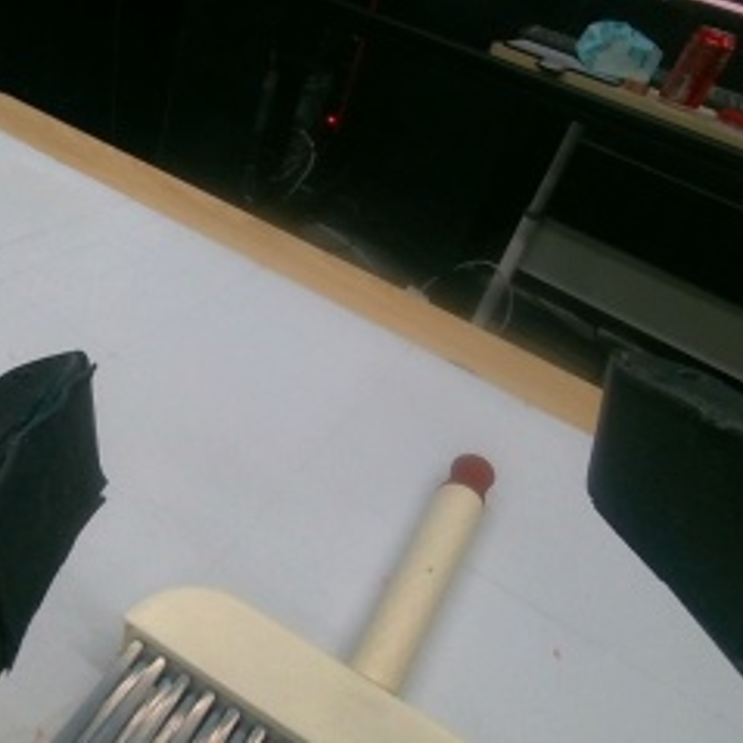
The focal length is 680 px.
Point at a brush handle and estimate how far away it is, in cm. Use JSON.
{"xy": [418, 586], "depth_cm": 26.3}
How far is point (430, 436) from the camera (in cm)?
37.2
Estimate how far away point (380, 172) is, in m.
1.951
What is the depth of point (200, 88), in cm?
147.8
